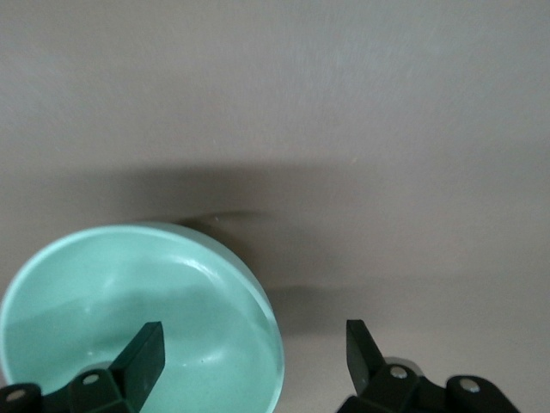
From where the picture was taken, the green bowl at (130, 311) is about one hundred eighty-nine millimetres away.
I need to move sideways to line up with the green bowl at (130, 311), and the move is seventy-three millimetres left.
